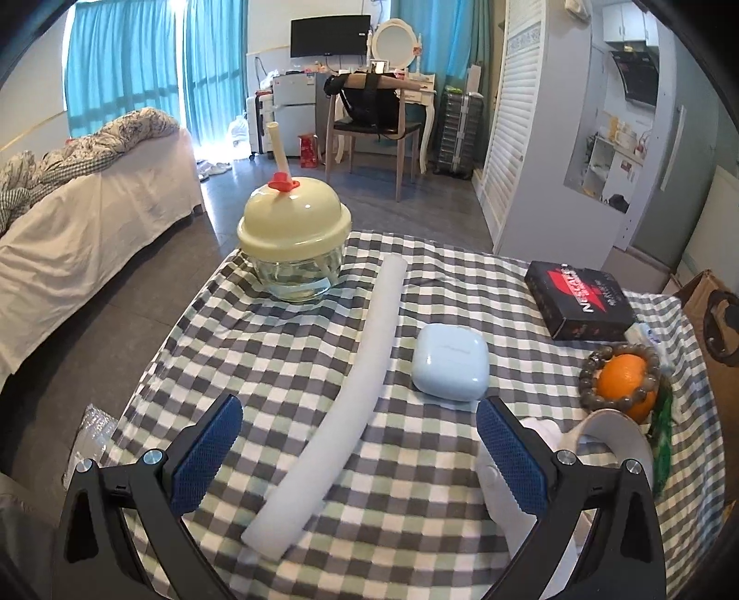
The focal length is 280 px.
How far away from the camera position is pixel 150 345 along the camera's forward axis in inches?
31.83

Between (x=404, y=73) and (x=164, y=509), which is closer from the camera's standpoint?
(x=164, y=509)

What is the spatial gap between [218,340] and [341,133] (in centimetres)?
159.3

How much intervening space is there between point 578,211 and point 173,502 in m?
1.43

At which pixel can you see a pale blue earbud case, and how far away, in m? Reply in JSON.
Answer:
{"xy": [451, 365], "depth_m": 0.158}

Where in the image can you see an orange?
(623, 380)

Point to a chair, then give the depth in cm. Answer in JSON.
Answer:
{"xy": [411, 128], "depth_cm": 137.7}

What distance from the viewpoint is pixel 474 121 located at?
1637 mm

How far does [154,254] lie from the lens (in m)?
1.21

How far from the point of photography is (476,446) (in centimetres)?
13.8

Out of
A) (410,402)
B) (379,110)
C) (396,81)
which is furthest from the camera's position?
(379,110)

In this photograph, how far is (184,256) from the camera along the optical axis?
1.18 metres

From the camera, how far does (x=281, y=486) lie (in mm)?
114

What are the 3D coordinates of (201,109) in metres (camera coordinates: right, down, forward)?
(-1.905, -2.498, 2.354)

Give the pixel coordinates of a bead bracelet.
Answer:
(590, 369)

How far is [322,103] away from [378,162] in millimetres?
707

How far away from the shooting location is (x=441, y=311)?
0.21 meters

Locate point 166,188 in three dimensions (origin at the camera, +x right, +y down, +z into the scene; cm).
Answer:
(-99.1, -66.2, 111.2)

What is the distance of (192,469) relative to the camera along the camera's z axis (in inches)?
2.51

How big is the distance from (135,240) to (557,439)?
60.87 inches

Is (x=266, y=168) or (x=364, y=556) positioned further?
(x=266, y=168)

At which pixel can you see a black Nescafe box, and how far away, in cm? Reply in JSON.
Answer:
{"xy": [582, 300], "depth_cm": 19.2}

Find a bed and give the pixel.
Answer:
(69,221)
